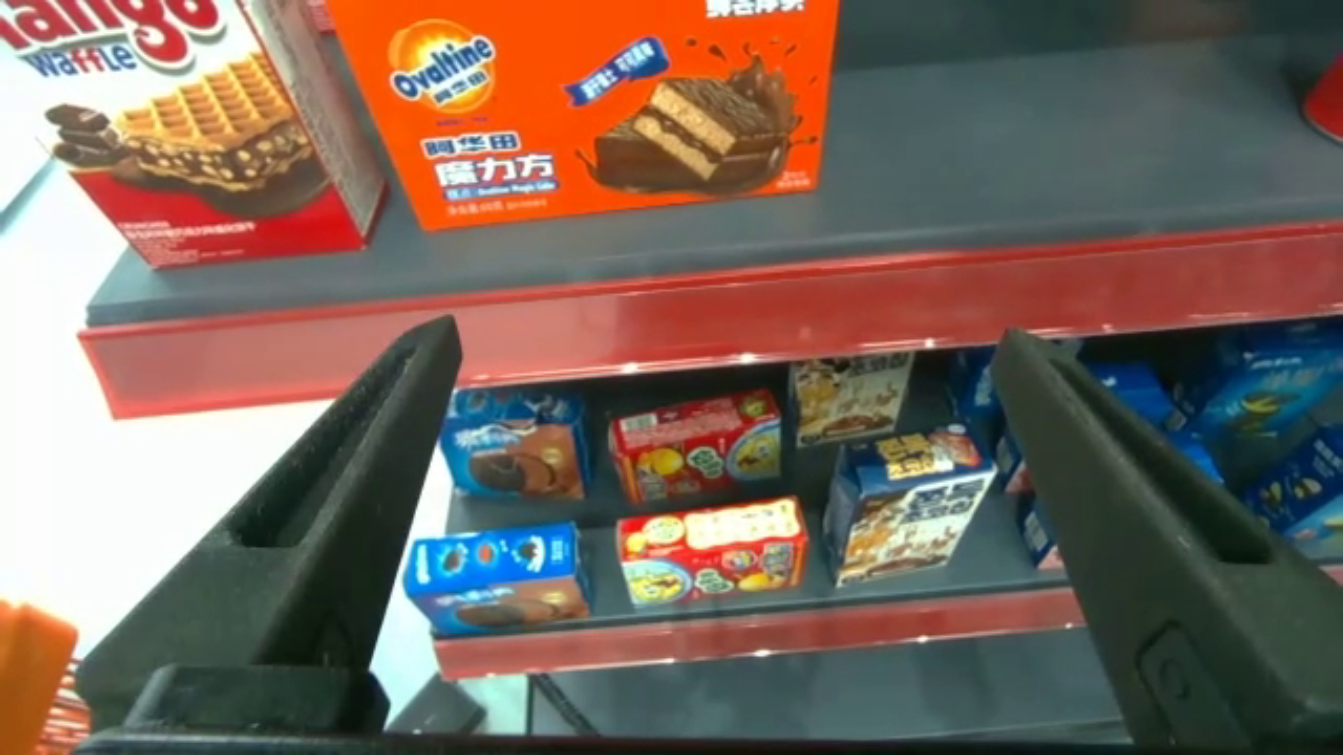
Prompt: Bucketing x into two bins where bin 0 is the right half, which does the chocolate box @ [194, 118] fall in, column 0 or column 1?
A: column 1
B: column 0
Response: A

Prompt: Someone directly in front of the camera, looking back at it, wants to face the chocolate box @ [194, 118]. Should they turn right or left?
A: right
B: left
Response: A

